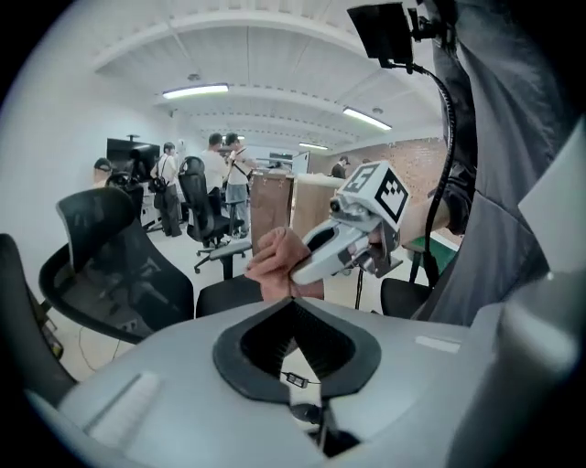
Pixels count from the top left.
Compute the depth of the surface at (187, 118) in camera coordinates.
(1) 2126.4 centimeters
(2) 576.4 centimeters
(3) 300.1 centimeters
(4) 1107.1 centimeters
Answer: 3
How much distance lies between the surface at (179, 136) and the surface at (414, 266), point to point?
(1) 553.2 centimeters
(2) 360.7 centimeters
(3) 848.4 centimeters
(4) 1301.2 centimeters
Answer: 1
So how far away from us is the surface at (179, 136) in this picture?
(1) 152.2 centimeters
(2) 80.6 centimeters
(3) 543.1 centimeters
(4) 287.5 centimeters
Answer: 4
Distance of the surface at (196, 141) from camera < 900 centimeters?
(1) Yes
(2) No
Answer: 1
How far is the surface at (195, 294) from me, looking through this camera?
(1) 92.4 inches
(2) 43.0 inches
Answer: 2
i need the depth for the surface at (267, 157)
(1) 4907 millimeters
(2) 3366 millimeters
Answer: 1
